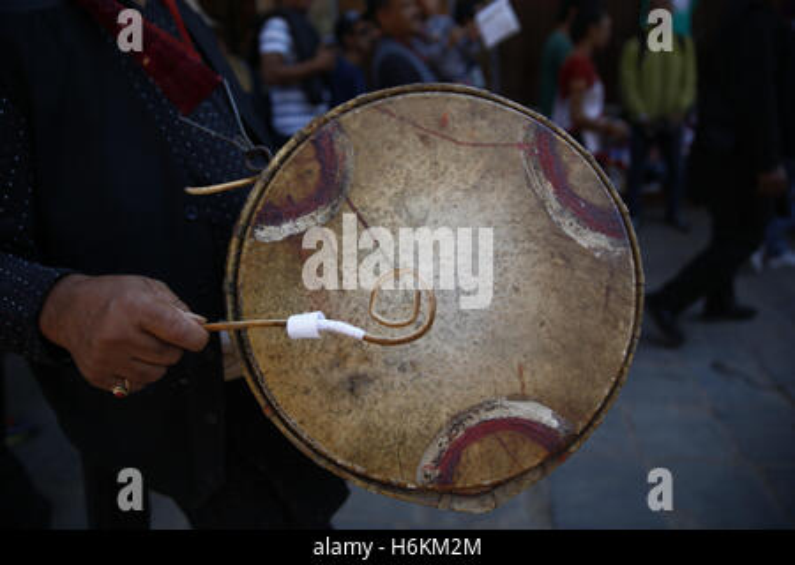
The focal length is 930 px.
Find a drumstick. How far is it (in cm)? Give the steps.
Location: (340, 327)
Edge pixels: (205, 329), (435, 313)
Size in pixels = √((435 − 205)² + (329 − 313)²) = 231 px
Actual size ≈ 20.4 cm
Depth = focal length × actual size ÷ size in pixels = 930 × 20.4 ÷ 231 = 82.1 cm
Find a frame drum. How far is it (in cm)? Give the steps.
Location: (463, 262)
Edge pixels: (357, 99), (516, 491)
Size in pixels = √((516 − 357)² + (491 − 99)²) = 423 px
Actual size ≈ 39.6 cm
Depth = focal length × actual size ÷ size in pixels = 930 × 39.6 ÷ 423 = 87.1 cm
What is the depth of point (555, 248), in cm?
87.3
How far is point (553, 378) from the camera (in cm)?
87.4
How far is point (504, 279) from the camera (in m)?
0.872
